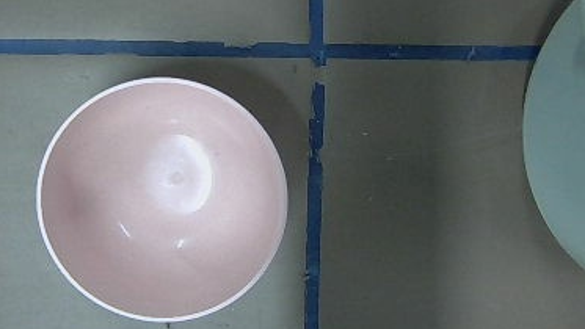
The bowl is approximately 149 millimeters in width.
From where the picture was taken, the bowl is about 492 millimeters away.
